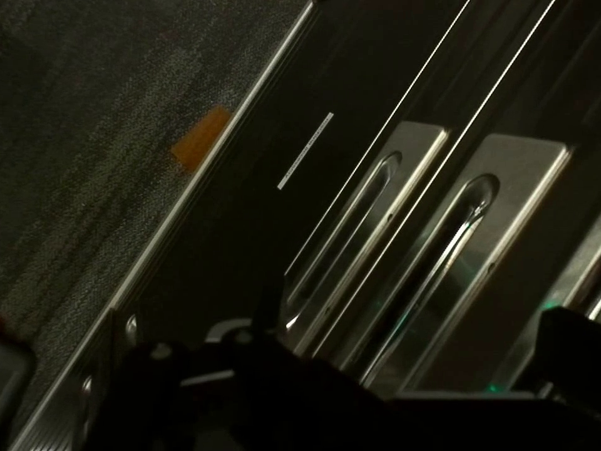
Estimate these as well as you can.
[INFO] camera depth of the spot at <151, 49>: 842mm.
[INFO] 3D dist the spot at <41, 341> to the spot at <70, 63>: 529mm.
[INFO] 3D distance between the spot at <61, 225> and the spot at <92, 59>: 305mm.
[INFO] the spot at <41, 341> depth: 927mm.
[INFO] dist the spot at <97, 198> to the spot at <129, 195>: 56mm.
[INFO] the spot at <61, 225> z distance from camera: 879mm.
